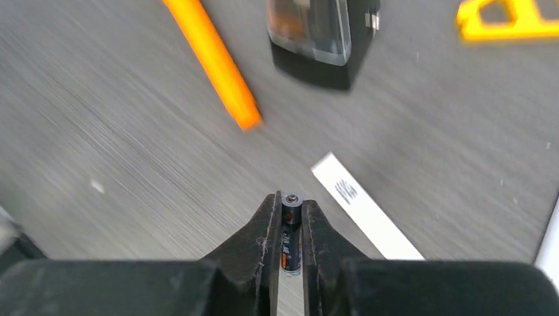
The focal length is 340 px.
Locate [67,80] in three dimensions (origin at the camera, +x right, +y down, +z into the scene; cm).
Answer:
(-26.3, -9.7, 44.3)

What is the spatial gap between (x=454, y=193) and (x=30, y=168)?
48.9 cm

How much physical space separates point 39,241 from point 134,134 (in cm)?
17.0

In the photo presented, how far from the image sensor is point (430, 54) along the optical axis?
0.356 meters

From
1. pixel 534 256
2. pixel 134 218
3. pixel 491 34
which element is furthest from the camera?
pixel 134 218

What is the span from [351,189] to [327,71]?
0.394 ft

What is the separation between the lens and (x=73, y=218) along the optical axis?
1.350 ft

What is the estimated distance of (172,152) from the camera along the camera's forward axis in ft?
1.307

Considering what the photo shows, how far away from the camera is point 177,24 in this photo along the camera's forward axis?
39.4 cm

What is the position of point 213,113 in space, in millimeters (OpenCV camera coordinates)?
(-74, -50, 396)

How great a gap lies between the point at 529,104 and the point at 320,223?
0.331 metres

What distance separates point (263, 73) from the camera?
391 millimetres

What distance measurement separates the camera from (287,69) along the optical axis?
0.370 metres

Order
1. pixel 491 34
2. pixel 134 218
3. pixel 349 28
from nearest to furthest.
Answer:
1. pixel 349 28
2. pixel 491 34
3. pixel 134 218

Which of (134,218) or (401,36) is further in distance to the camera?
(134,218)

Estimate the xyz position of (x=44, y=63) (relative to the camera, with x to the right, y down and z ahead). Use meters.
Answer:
(-0.299, -0.121, 0.455)

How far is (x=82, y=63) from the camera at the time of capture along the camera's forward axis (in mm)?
443

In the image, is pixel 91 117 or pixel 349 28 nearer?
pixel 349 28

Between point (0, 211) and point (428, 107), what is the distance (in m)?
0.515

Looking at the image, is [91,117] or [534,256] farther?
[91,117]

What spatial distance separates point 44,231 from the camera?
41.6 cm

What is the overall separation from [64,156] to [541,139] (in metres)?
0.527

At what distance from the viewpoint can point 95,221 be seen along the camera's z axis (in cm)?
40.5
